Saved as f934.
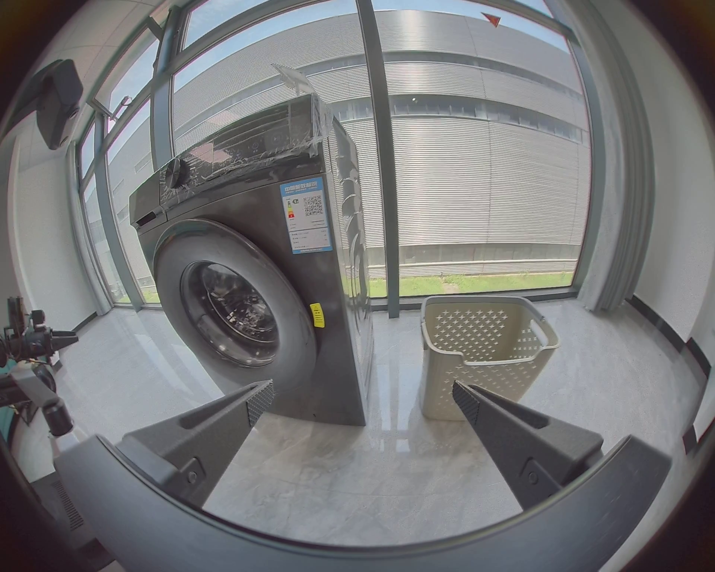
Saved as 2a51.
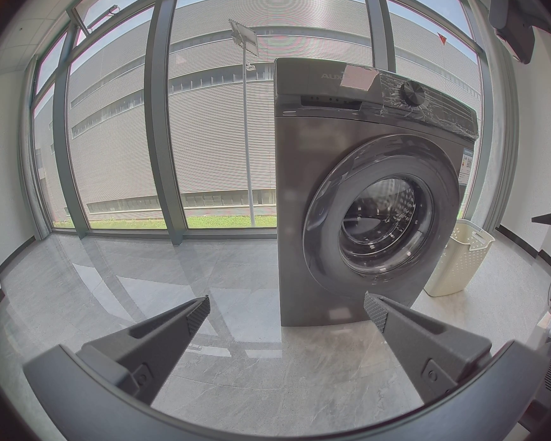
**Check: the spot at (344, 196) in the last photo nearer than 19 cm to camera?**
no

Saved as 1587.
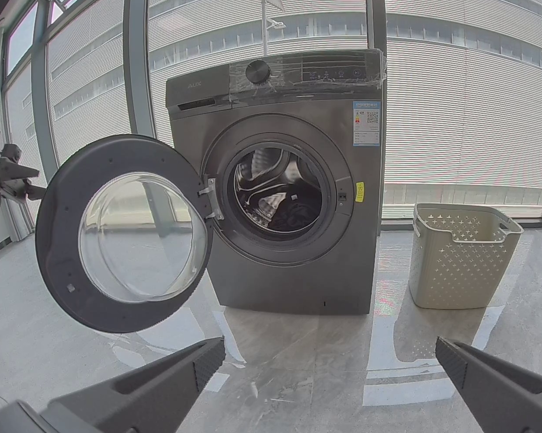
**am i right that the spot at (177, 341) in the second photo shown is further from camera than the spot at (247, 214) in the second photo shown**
no

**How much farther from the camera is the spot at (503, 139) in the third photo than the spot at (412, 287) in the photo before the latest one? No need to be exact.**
41 cm

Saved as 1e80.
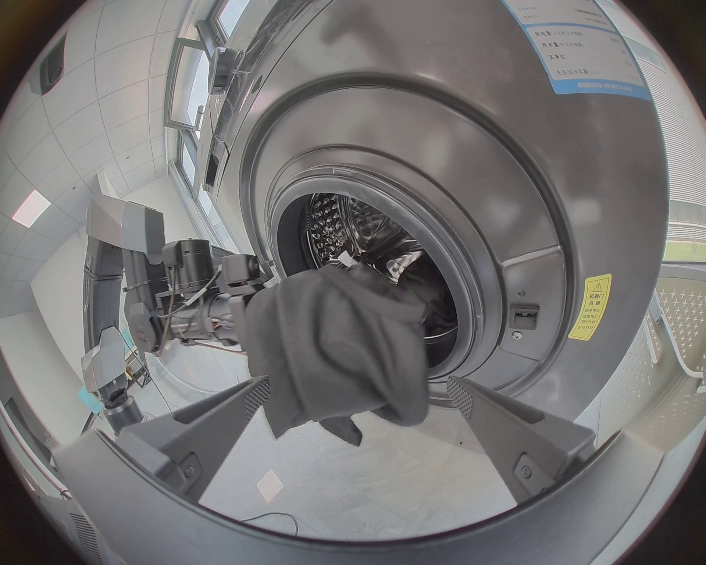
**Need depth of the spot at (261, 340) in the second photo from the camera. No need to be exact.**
55 cm

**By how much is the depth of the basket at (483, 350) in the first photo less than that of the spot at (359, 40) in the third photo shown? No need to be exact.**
35 cm

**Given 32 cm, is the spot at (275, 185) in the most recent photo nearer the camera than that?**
yes

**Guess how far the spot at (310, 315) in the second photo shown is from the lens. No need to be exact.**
54 cm

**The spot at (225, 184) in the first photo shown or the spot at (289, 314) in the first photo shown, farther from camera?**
the spot at (289, 314) in the first photo shown

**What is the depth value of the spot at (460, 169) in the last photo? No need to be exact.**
9 cm

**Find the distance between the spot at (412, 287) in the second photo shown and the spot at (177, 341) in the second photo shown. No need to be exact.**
74 cm

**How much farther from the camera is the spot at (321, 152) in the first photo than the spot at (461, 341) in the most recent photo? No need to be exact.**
7 cm

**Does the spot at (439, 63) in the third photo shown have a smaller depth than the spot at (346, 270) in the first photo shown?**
no

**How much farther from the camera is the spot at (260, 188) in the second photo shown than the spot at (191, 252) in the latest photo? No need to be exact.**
93 cm

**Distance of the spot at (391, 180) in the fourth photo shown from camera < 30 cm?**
yes

